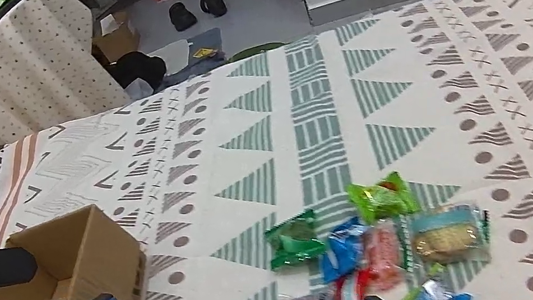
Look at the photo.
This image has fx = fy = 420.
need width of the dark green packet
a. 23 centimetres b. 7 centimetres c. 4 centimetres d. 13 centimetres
c. 4 centimetres
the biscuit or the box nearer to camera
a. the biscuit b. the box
a. the biscuit
